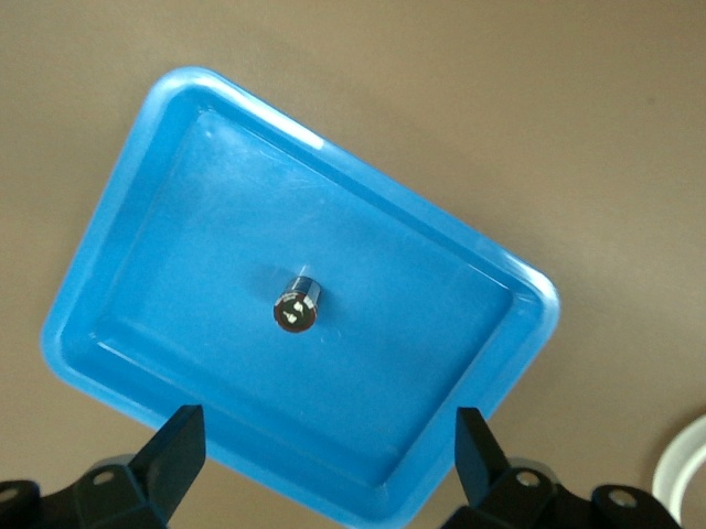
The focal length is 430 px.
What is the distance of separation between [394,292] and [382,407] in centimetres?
10.3

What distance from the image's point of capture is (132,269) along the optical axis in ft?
1.115

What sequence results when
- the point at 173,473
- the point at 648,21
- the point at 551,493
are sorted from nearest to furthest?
the point at 551,493
the point at 173,473
the point at 648,21

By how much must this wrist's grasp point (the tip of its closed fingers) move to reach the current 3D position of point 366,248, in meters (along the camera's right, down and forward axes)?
(0.018, -0.078, 0.171)

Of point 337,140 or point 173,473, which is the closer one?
point 173,473

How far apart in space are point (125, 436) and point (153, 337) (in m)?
0.101

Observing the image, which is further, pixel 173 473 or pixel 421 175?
pixel 421 175

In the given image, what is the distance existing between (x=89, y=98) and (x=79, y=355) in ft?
0.651

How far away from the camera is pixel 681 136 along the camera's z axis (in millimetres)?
318

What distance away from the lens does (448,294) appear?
1.128 ft

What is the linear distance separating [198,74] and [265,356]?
217 mm

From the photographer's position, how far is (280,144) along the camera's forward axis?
12.28 inches

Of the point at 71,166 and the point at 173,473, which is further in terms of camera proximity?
the point at 71,166

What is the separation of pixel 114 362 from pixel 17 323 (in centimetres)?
8.6

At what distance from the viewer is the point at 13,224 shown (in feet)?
1.087

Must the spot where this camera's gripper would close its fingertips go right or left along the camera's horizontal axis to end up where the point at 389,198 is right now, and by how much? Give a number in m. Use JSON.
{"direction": "right", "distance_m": 0.033}

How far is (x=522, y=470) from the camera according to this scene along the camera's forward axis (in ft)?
0.357

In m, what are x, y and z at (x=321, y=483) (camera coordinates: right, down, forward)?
(-0.030, 0.184, 0.365)

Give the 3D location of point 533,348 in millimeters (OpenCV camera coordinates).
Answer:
(134, 60, 324)

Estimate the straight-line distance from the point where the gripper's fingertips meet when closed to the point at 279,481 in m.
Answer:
0.225

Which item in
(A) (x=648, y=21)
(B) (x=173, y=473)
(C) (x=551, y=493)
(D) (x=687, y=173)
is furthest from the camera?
(D) (x=687, y=173)

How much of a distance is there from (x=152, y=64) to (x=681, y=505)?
1.914ft

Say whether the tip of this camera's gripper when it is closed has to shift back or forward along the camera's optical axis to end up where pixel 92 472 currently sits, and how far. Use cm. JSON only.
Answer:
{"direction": "back", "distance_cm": 5.8}

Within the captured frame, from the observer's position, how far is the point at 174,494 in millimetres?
128

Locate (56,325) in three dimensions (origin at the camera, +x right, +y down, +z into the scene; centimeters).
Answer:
(-23.1, 4.4, 32.7)

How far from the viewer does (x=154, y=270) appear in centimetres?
34.0

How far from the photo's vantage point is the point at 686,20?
30.0 cm
